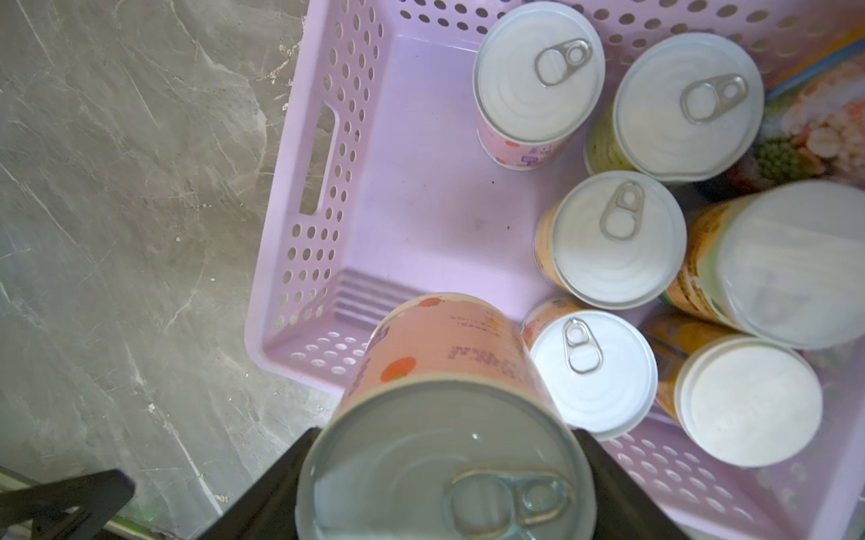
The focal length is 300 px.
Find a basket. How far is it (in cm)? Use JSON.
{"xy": [421, 220], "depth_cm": 25.8}
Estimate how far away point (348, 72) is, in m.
0.213
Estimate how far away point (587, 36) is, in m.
0.178
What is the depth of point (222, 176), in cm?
28.3
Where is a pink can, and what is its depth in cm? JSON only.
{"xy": [539, 64], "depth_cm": 18.4}
